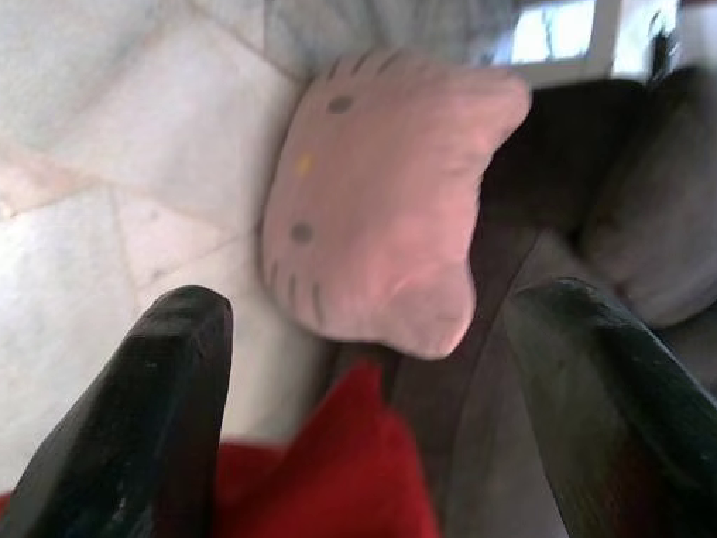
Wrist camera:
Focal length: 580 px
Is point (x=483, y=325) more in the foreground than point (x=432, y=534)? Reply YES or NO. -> NO
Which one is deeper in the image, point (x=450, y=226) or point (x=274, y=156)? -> point (x=274, y=156)
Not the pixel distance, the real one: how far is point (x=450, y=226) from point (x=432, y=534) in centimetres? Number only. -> 66.0
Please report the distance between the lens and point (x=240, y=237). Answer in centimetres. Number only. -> 82.5
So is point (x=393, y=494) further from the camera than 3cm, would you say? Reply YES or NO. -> YES
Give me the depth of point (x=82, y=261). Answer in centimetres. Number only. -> 64.7
